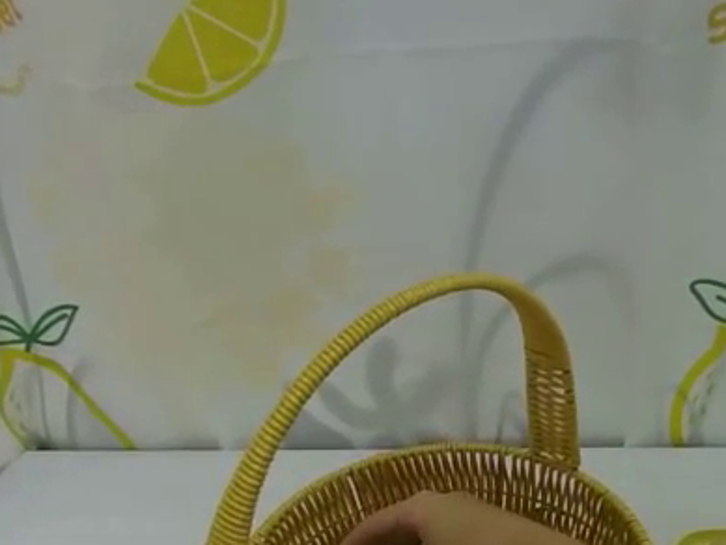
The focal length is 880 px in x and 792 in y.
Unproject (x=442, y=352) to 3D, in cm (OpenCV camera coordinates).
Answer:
(5.9, 6.6, 66.3)

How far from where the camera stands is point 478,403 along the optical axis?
2.235ft

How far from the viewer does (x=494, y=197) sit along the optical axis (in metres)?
0.61

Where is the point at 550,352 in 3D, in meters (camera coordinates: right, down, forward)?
(0.105, 0.049, 0.490)

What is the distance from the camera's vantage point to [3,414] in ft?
2.54

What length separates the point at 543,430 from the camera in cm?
53.2

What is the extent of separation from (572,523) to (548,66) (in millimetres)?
320

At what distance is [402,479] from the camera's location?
580 millimetres

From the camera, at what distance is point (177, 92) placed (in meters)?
0.58

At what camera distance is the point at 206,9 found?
561mm

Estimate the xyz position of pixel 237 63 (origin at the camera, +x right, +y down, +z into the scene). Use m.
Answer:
(-0.069, -0.132, 0.581)

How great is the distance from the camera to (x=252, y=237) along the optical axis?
0.65 metres

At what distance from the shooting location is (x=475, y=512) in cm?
46.7
